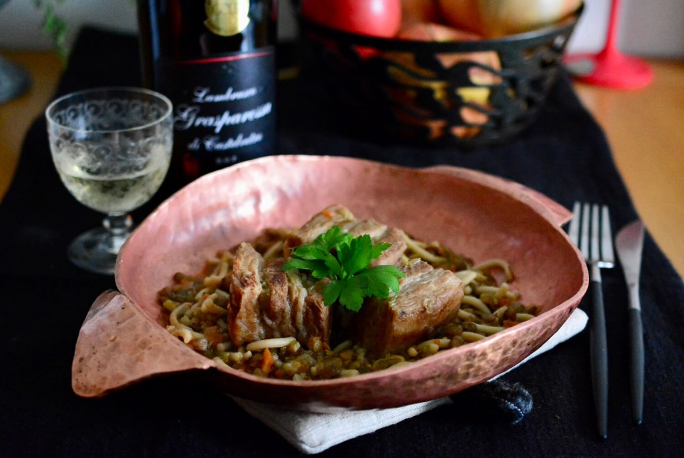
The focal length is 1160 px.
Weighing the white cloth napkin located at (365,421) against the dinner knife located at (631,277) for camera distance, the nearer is the white cloth napkin.
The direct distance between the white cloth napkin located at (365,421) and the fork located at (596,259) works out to 22.0 cm.
